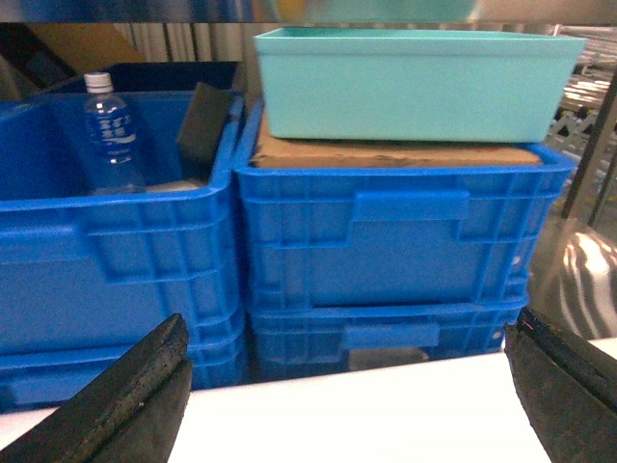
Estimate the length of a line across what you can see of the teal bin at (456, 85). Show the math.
Real size ≈ 29.7 cm
Endpoints: (262, 82), (563, 87)
Size in the image = √((563 − 262)² + (87 − 82)²) = 301 px
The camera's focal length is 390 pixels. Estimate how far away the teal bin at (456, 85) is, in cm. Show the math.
Depth = focal length × real size / size in the image = 390 × 29.7 / 301 = 38.5 cm
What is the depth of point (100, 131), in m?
0.551
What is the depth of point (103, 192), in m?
0.663
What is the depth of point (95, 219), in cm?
29.0
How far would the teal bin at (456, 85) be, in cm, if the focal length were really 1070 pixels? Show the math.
Depth = focal length × real size / size in the image = 1070 × 29.7 / 301 = 105.6 cm
